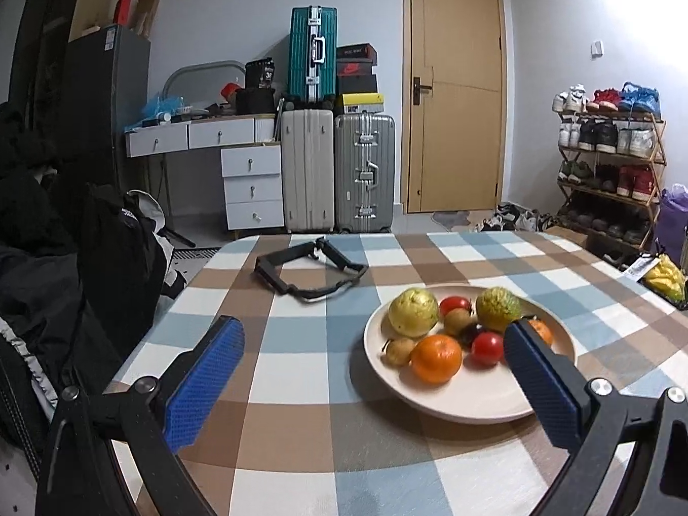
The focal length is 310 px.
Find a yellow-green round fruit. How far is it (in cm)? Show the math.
Position in the image: (413, 311)
Endpoints: (396, 331), (432, 294)
Span in pixels = sqrt((432 - 396)^2 + (331 - 294)^2) = 52 px
Physical span: about 5.5 cm
Depth = focal length * physical span / span in pixels = 310 * 5.5 / 52 = 32.8 cm
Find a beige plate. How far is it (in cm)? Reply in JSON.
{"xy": [481, 396], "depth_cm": 24.2}
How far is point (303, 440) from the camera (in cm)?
19.9
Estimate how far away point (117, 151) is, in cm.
138.0
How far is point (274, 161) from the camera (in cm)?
185.5
